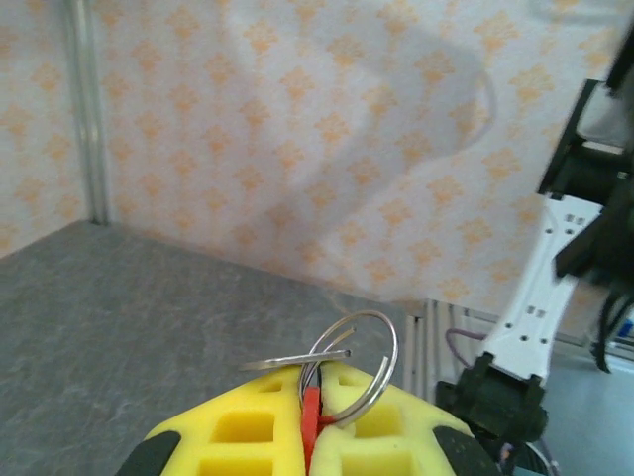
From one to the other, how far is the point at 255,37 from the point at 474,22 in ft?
1.11

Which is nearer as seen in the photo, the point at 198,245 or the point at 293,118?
the point at 293,118

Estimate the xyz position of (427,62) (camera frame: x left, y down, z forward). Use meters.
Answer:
(-0.176, -0.269, 0.593)

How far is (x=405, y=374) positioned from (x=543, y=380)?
0.23 meters

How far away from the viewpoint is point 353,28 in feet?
1.96

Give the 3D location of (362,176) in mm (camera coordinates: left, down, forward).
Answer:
(-89, -112, 693)

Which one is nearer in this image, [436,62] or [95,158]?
[436,62]

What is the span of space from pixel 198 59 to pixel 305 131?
0.23 meters

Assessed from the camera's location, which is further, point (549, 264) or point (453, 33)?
point (453, 33)

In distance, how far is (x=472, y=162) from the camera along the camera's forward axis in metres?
0.64

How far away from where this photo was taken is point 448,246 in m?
0.71

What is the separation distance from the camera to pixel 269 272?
831 mm

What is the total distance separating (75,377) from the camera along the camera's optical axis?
0.49m

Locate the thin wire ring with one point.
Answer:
(384, 369)

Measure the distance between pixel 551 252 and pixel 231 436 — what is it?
0.42 m

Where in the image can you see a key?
(297,359)

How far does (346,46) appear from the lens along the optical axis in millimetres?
610

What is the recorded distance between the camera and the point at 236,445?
0.194 ft

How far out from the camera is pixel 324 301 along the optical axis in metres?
0.70
